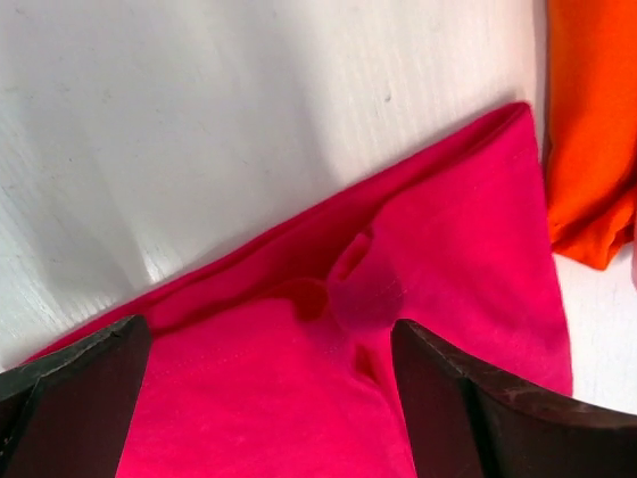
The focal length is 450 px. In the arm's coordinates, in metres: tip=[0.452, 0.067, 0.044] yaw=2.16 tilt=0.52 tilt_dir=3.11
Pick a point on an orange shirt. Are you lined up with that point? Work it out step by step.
Orange shirt: at (602, 39)
Spot straight below the gripper: (252, 298)
Gap right in the image ~ 0.107 m
Gap up in the image ~ 0.086 m
Image right, in the arm's axes = (cos(yaw), sin(yaw)) = (cos(2.16), sin(2.16)) = (-0.556, 0.831)
Image up, in the arm's axes = (-sin(yaw), cos(yaw)) = (-0.831, -0.556)
Move = gap right * image right + gap up * image up = 0.107 * (-0.556, 0.831) + 0.086 * (-0.831, -0.556) = (-0.131, 0.041) m
Goal = tip + move = (0.452, 0.067) + (-0.131, 0.041) = (0.321, 0.108) m
Length of the move = sqrt((-0.131)**2 + 0.041**2) = 0.137 m
Lined up (within 0.02 m)? 0.137 >= 0.02, so no
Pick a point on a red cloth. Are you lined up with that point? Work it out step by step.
Red cloth: at (267, 441)
Spot straight below the gripper: (252, 298)
Gap right in the image ~ 0.005 m
Gap up in the image ~ -0.078 m
Image right, in the arm's axes = (cos(yaw), sin(yaw)) = (cos(2.16), sin(2.16)) = (-0.556, 0.831)
Image up, in the arm's axes = (-sin(yaw), cos(yaw)) = (-0.831, -0.556)
Move = gap right * image right + gap up * image up = 0.005 * (-0.556, 0.831) + (-0.078) * (-0.831, -0.556) = (0.062, 0.048) m
Goal = tip + move = (0.452, 0.067) + (0.062, 0.048) = (0.514, 0.115) m
Length of the move = sqrt(0.062**2 + 0.048**2) = 0.078 m
Lined up (within 0.02 m)? 0.078 >= 0.02, so no
